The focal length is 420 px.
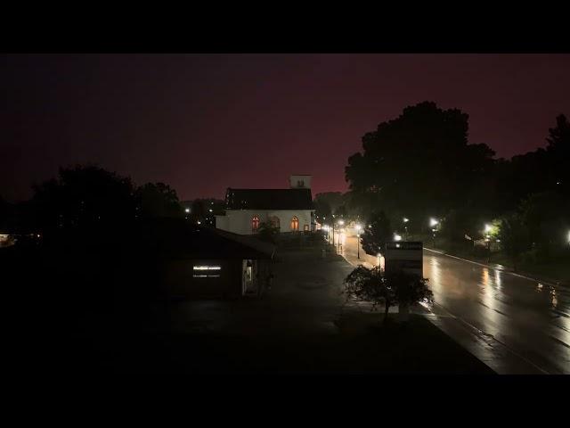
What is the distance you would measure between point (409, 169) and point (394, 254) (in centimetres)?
5087

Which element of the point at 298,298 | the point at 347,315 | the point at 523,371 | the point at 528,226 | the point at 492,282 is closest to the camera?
the point at 523,371

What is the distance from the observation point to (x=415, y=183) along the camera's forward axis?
68.3 metres

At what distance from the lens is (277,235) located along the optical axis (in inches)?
2441

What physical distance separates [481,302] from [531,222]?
2285 centimetres

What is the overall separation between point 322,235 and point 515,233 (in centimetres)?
3087

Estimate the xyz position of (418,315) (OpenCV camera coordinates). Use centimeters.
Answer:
(645, 490, 2055)

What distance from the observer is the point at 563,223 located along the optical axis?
4234 cm

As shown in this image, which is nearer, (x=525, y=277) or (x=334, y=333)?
(x=334, y=333)

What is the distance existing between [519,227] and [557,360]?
29681mm

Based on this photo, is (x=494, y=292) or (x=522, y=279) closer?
(x=494, y=292)

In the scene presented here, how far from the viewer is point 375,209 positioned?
7400 centimetres

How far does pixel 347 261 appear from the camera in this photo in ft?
144

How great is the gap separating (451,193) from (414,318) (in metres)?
52.6

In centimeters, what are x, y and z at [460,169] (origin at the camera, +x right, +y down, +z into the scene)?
(2832, -713, 6862)

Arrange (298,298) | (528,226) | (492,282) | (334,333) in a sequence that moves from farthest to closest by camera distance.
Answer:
(528,226), (492,282), (298,298), (334,333)

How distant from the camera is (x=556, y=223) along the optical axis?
42.6 metres

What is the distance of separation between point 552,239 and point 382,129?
120ft

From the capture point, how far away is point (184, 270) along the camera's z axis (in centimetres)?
2369

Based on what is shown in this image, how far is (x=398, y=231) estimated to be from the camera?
234ft

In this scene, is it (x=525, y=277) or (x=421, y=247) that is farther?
(x=525, y=277)

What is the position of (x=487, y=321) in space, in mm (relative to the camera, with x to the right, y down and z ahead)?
(9524, 5045, 19938)

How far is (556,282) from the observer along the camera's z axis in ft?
104
